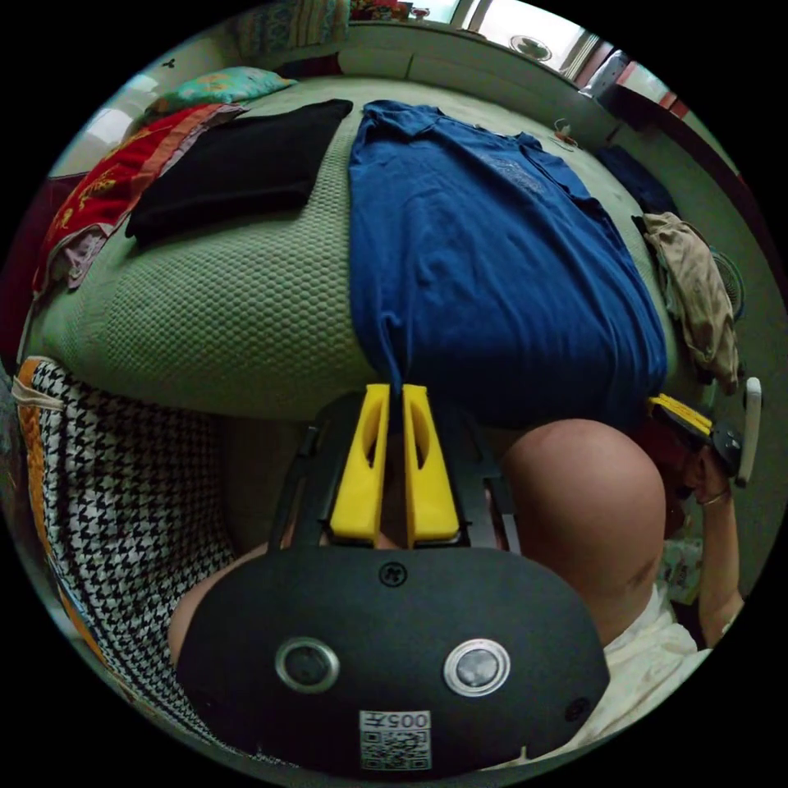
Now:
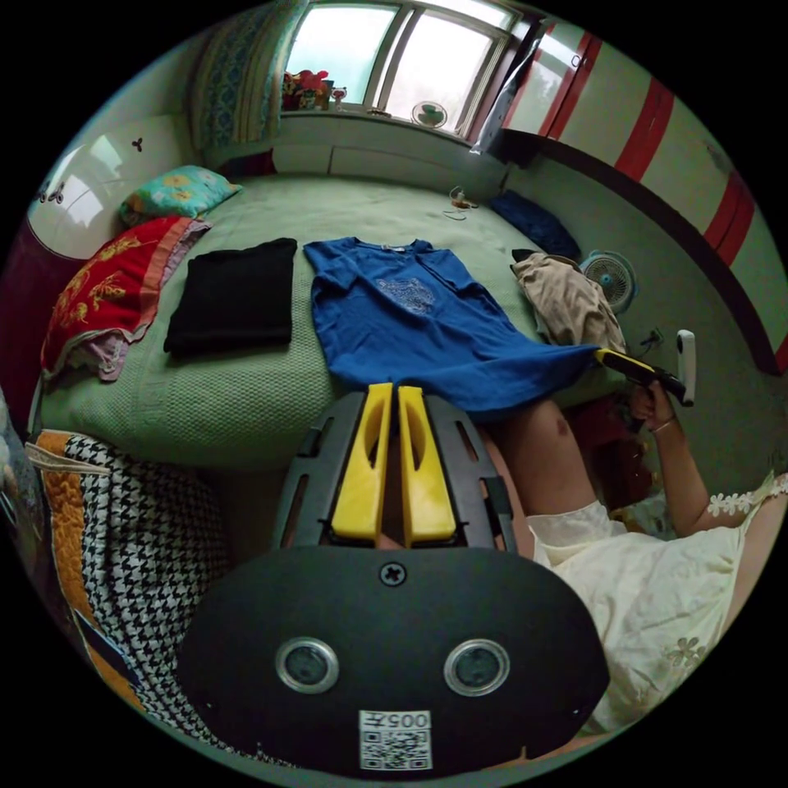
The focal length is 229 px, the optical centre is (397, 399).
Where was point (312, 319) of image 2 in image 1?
[354, 179]
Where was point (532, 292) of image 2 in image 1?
[669, 255]
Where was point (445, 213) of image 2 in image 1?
[549, 137]
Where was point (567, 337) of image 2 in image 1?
[705, 334]
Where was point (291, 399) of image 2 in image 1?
[279, 304]
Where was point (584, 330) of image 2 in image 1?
[722, 335]
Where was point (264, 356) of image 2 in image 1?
[253, 228]
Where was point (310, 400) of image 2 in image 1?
[316, 309]
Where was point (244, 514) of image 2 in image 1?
[242, 448]
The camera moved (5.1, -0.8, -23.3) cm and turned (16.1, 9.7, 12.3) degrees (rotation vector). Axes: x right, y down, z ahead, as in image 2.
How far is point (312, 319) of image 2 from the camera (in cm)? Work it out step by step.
Match in image 1: (354, 179)
Lens distortion: too large to triangulate
Depth by eye ≈ 49.1 cm
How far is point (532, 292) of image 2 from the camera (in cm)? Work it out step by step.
Match in image 1: (669, 255)
Lens distortion: too large to triangulate
Depth by eye ≈ 65.7 cm
